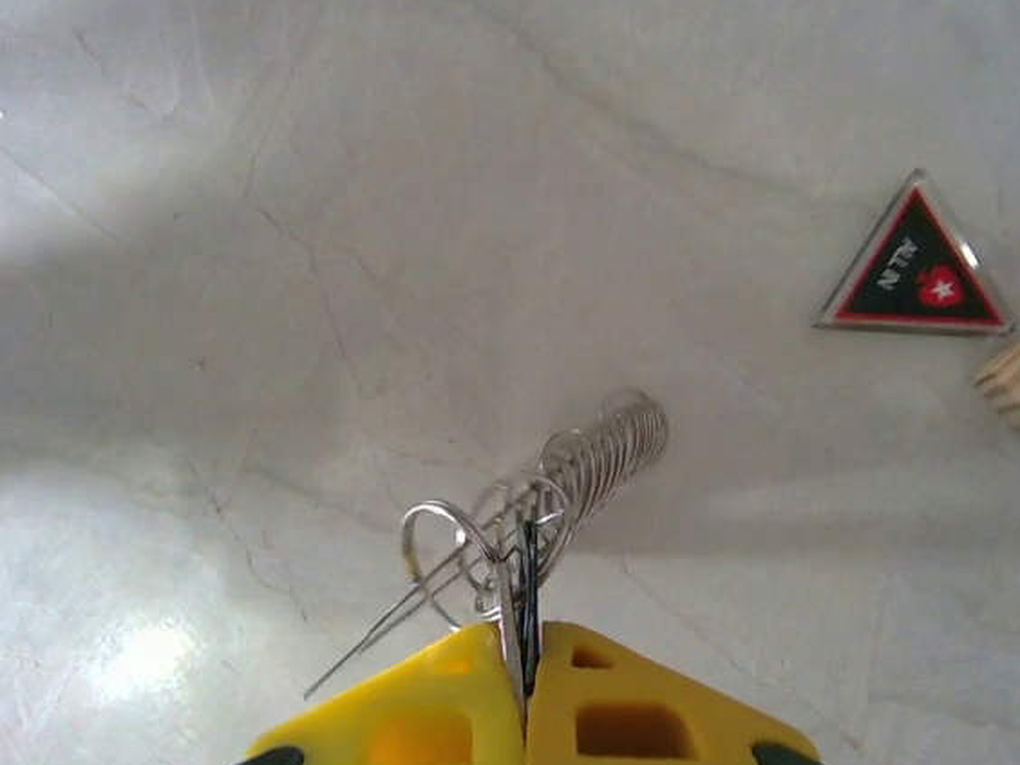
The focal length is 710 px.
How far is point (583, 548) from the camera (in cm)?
25.2
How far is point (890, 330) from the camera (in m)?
0.25
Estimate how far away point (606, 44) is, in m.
0.28
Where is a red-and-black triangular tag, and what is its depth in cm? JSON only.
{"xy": [916, 277], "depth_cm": 25.1}
